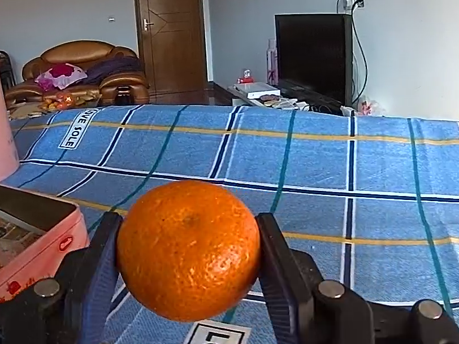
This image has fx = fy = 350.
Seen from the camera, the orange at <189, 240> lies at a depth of 0.094 metres.
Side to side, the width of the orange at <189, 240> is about 0.043 metres.
